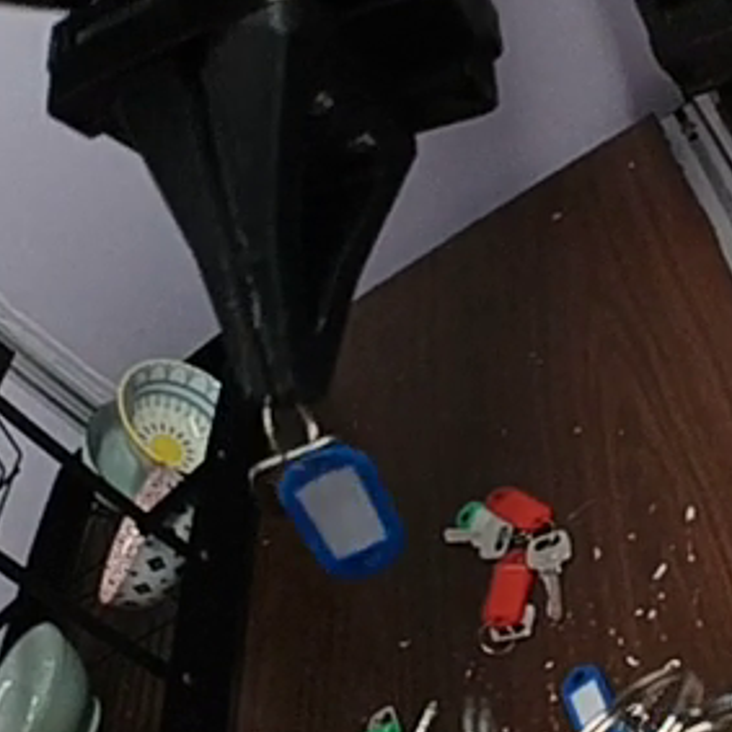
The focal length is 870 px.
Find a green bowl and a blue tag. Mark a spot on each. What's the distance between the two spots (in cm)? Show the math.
Green bowl: pixel (42, 712), depth ~ 52.1 cm
Blue tag: pixel (332, 492), depth ~ 17.9 cm
Offset across the image ~ 33.4 cm
Depth offset = 52.1 - 17.9 = 34.2 cm
Total distance = sqrt(offset across the image**2 + depth offset**2) = sqrt(33.4**2 + 34.2**2) = 47.8 cm
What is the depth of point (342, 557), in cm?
18.4
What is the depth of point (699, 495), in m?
0.421
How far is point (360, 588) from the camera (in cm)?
53.4
